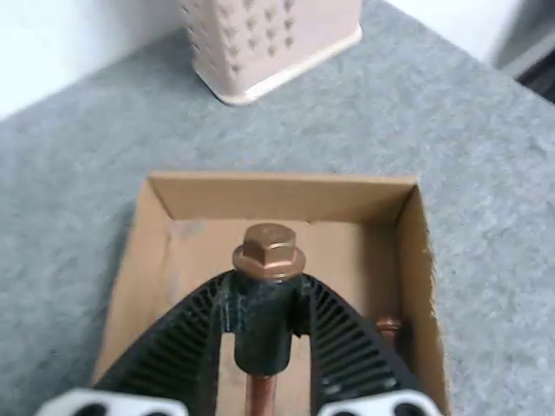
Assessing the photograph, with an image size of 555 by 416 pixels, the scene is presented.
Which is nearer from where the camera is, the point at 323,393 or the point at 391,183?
the point at 323,393

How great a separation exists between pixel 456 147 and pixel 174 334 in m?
0.260

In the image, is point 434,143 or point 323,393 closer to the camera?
point 323,393

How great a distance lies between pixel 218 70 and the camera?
309 mm

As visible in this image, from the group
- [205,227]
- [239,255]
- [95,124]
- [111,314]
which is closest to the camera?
[239,255]

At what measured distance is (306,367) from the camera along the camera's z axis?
0.221m

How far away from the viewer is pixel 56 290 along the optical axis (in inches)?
9.94

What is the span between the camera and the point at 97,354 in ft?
0.759

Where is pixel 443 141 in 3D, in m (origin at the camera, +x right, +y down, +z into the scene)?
(0.117, -0.050, 0.295)

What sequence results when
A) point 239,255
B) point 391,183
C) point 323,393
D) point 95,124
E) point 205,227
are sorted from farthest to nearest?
1. point 95,124
2. point 205,227
3. point 391,183
4. point 239,255
5. point 323,393

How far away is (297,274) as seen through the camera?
0.117 meters

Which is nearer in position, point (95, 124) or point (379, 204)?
point (379, 204)

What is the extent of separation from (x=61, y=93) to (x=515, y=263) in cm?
37.8

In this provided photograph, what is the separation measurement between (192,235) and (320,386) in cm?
19.8

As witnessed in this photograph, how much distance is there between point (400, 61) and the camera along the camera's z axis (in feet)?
1.119

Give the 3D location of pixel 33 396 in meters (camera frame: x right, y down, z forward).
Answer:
(-0.145, 0.107, 0.221)

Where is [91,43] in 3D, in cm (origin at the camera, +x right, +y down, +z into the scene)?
(-16.6, -13.9, 33.0)

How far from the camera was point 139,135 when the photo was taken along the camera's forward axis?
31.6 centimetres

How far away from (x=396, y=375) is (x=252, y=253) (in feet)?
0.167

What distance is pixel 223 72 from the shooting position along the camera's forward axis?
30.5 centimetres

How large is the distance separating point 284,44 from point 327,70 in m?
0.051

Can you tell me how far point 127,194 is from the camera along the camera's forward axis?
0.944 ft

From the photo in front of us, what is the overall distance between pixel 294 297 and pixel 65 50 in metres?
0.314
